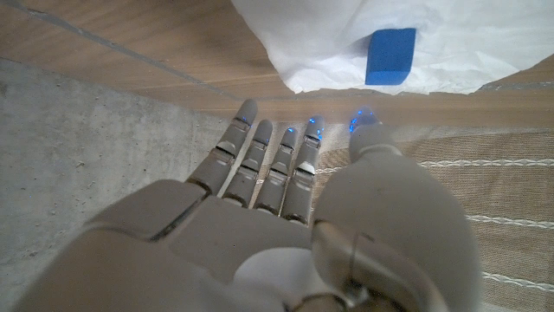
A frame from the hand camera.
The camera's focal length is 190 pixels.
The tissue paper at x=485, y=43 — depth in millimeters? Reply in plain English.
The tissue paper at x=485, y=43 sits about 125 millimetres away.

How far does the blue block at x=390, y=56 lie from the point of view of this shot in millimeters? Reply in plain English.
That's 121 millimetres.

which one is more distant point x=55, y=154 or point x=99, y=169
Reply in plain English.
Point x=99, y=169, it's more distant.

Taking 250 millimetres as the threshold, is point x=337, y=119 beyond it from the camera?
Yes

Check whether point x=284, y=61 lies at a greater depth than point x=93, y=162.
No

How far away from the viewer does point x=109, y=142 sit in millimeters? Reply in plain English.
383 millimetres or so.

How far off is point x=109, y=142 from the tissue paper at x=485, y=43 in millimeters? Reply in plain English.
I'd say 537 millimetres.

